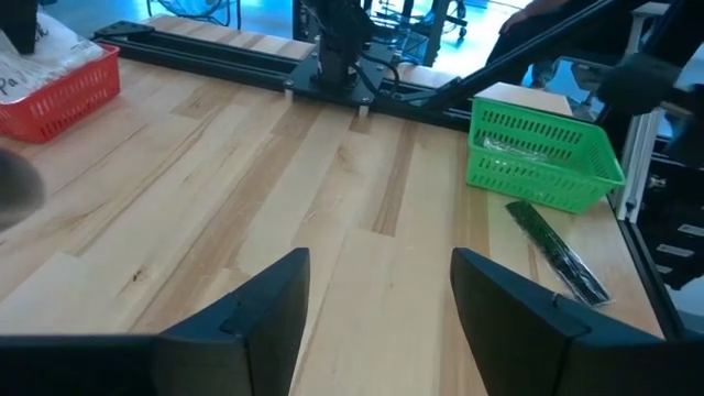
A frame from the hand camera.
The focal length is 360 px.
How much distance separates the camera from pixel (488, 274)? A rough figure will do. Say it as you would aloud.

Eighty-five millimetres.

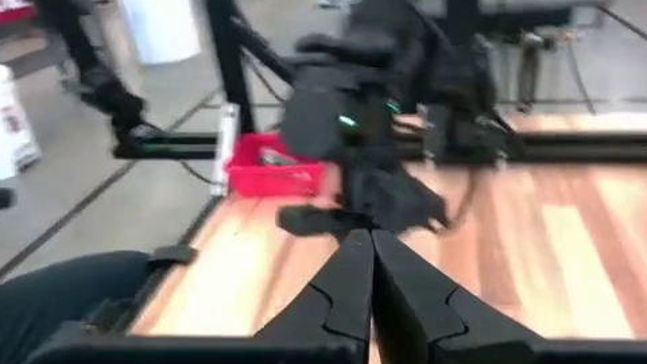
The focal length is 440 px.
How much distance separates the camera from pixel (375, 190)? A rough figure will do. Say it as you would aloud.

Four hundred eleven millimetres.

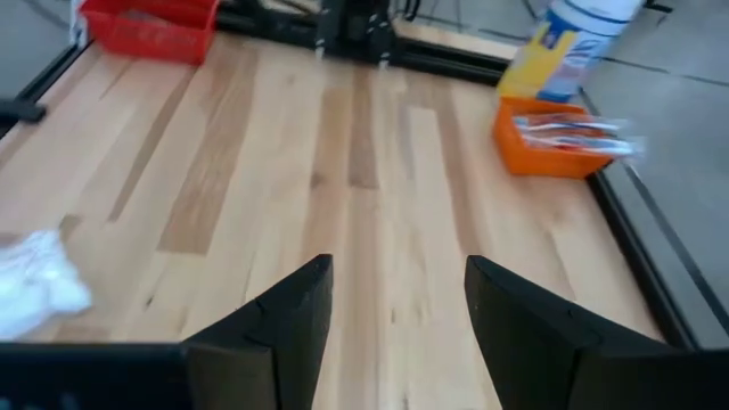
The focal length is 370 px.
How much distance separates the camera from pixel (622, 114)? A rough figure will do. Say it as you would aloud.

Two thousand six hundred one millimetres.

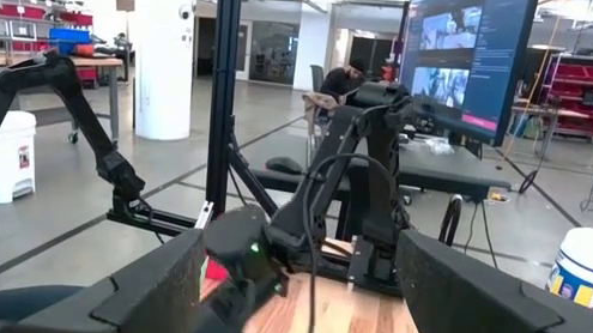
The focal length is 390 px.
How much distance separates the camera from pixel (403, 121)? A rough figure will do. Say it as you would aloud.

Five hundred sixty-six millimetres.

